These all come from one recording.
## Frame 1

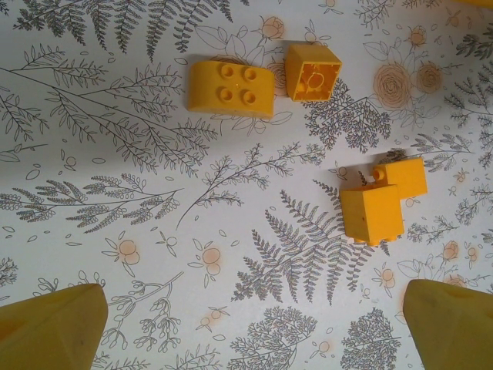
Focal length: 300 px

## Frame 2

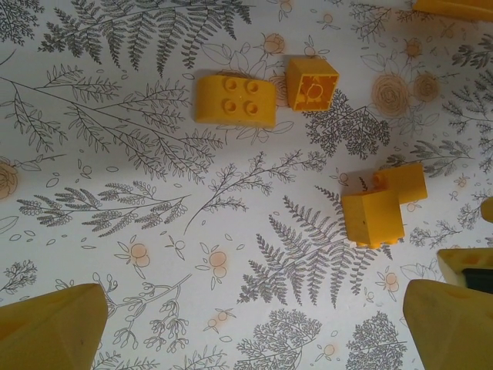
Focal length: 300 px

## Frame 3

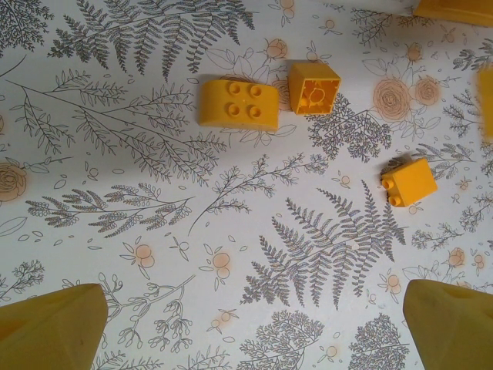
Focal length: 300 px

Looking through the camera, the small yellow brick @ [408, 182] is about 0.256m away.
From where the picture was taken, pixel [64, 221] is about 0.209m away.
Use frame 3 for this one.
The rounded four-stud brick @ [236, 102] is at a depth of 0.223m.
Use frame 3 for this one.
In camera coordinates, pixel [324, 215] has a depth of 0.254m.
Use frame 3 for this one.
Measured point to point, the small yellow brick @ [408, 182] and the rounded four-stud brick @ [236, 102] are 0.160m apart.
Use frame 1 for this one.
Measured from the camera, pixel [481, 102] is 0.290m away.
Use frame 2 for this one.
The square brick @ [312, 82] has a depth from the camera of 0.231m.
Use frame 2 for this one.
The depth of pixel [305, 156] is 0.250m.
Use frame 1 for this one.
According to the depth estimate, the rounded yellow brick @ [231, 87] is 0.204m from the camera.
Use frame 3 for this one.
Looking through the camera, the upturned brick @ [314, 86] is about 0.235m away.
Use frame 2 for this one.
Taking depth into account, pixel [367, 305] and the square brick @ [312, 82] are 0.192m apart.
